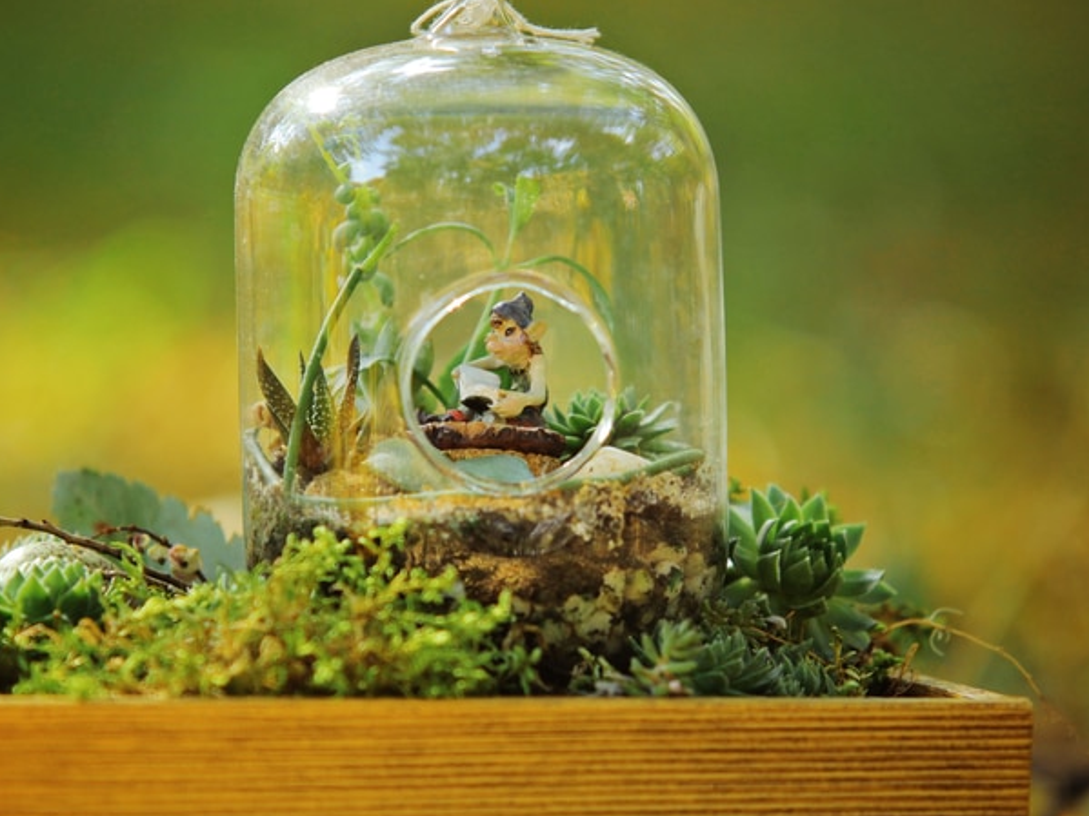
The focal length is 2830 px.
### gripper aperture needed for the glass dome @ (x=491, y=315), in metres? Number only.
0.110

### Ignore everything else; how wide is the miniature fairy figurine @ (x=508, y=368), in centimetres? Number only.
2.0

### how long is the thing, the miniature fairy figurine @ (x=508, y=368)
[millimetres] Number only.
29

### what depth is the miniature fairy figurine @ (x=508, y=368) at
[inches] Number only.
24.5

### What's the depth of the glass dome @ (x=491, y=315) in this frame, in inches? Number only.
24.5

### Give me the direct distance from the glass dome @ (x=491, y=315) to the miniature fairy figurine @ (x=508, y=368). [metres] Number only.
0.012

